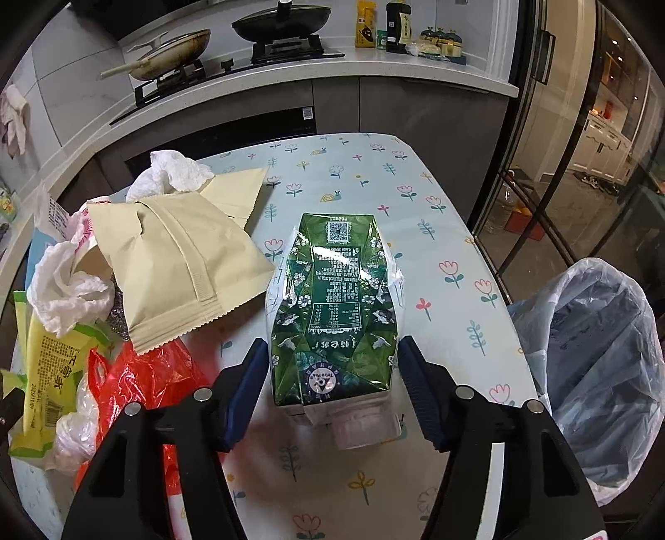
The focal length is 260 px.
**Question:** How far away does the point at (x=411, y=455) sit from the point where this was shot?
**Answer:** roughly 111 millimetres

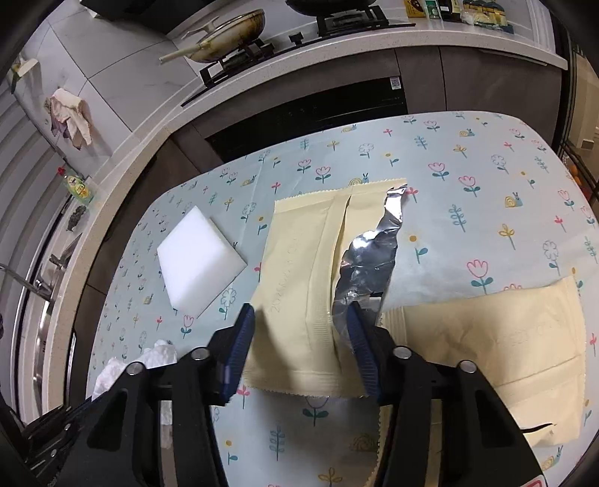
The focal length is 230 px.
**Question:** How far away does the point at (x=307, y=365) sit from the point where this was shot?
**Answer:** roughly 114 millimetres

